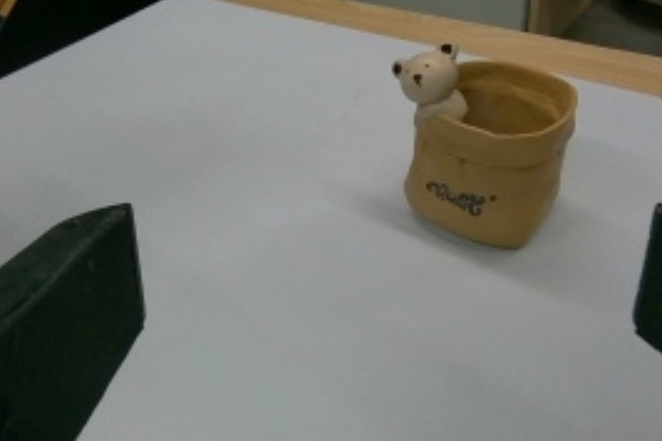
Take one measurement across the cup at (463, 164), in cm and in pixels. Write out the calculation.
Actual size ≈ 9.5 cm
Endpoints: (444, 230), (495, 61)
Apparent size = √((495 - 444)² + (230 - 61)²) = 177 px
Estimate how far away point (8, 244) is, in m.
0.347
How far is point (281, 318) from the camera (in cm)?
27.4
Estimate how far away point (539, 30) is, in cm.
153.3
